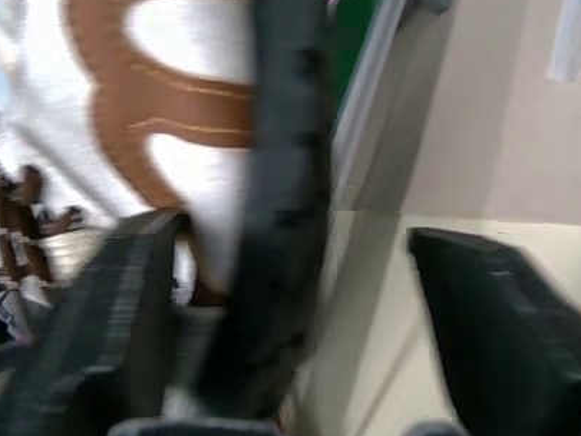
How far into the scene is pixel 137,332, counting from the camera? 2.9 inches
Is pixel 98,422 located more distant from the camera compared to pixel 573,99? no
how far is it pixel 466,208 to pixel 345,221 4.5 inches
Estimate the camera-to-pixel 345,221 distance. 17.9 inches
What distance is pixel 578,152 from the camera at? 12.6 inches
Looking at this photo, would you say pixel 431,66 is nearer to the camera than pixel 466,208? no
